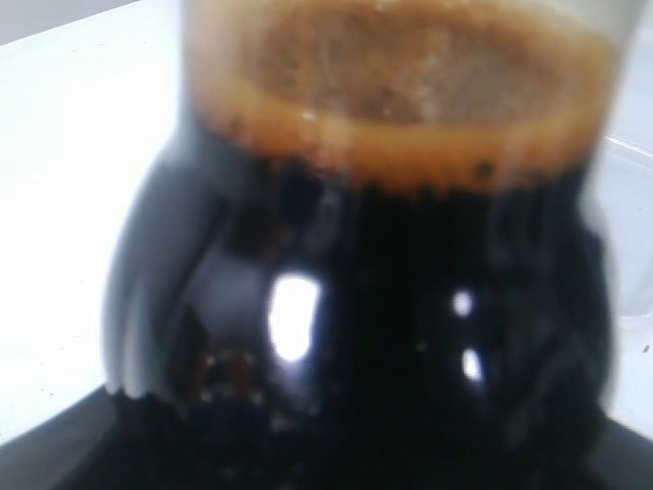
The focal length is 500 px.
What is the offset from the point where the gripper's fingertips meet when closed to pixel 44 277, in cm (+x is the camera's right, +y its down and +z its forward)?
(-16.0, -0.1, 16.8)

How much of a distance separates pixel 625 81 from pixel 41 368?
0.509 meters

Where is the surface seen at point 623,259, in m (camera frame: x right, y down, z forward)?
(0.177, 0.022, 0.301)

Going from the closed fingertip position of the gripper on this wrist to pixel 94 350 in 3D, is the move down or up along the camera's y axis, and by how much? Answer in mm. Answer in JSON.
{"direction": "down", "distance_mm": 32}

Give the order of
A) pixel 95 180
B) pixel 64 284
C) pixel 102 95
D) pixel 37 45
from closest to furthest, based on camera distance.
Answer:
pixel 64 284, pixel 95 180, pixel 102 95, pixel 37 45

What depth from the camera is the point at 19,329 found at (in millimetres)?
259

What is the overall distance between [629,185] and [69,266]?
1.218 feet

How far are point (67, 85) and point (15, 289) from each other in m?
0.245

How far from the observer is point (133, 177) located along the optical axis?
1.182ft

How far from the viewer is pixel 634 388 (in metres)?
0.235

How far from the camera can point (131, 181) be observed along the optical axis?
35.7 cm

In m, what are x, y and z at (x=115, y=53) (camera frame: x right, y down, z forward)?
(-0.209, -0.169, 0.506)

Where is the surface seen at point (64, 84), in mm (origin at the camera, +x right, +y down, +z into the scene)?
(-233, -124, 456)

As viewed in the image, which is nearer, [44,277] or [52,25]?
[44,277]

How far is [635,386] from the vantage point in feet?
0.772

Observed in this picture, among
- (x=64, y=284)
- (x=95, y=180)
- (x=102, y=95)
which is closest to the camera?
(x=64, y=284)

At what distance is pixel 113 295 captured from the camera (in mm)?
279

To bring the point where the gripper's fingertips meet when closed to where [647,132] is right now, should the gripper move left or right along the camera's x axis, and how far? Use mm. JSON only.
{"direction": "right", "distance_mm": 256}

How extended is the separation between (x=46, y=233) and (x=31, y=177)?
6.6cm

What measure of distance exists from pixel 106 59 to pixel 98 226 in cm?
24.7

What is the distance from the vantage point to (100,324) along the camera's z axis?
0.264m

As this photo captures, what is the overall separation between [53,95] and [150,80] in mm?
82

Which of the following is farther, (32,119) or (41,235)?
(32,119)

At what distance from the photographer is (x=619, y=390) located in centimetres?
23.4

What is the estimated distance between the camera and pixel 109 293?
28.1cm

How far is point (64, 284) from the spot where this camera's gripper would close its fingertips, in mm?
221

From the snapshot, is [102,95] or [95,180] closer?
[95,180]
